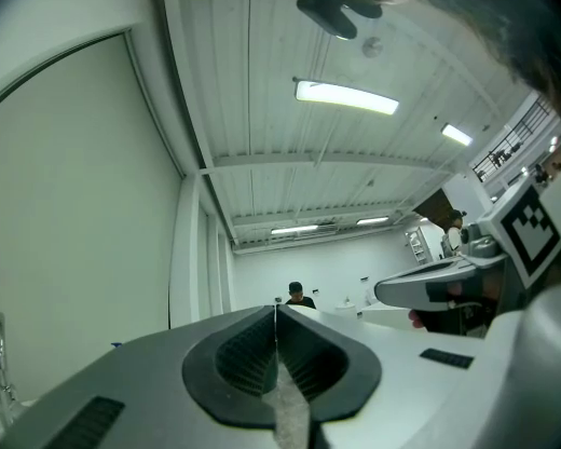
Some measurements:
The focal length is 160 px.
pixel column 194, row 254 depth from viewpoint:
1.44 m
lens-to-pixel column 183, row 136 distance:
1.30 m
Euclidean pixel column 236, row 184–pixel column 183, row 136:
1.22 m
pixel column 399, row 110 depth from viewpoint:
1.66 m
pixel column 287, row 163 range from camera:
2.05 m
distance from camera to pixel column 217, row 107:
1.39 m
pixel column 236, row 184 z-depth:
2.48 m
